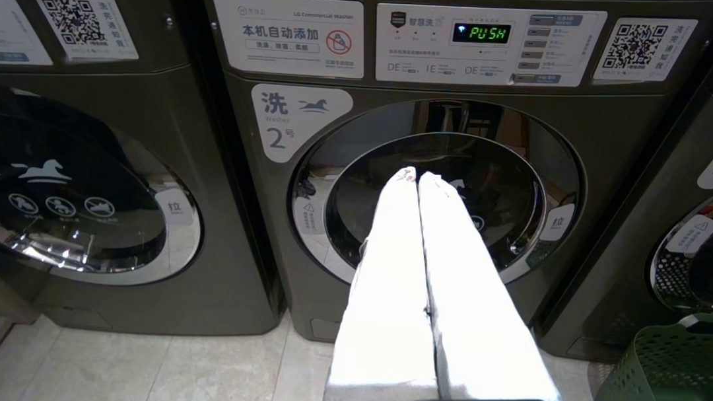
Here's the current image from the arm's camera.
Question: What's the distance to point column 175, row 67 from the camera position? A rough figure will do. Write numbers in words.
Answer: Six hundred thirty-seven millimetres

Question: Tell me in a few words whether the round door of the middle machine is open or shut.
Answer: It is shut.

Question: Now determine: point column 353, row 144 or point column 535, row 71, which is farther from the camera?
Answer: Point column 353, row 144

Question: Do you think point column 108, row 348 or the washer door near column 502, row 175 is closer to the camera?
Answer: The washer door near column 502, row 175

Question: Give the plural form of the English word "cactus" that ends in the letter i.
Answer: Cacti

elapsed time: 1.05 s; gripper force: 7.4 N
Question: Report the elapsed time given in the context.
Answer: 1.05 s

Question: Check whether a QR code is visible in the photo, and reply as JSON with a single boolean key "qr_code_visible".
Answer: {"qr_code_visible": true}

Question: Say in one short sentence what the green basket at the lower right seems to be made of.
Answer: The green basket seems to be made of plastic.

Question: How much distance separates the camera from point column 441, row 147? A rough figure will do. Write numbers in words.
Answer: Six hundred ninety-one millimetres

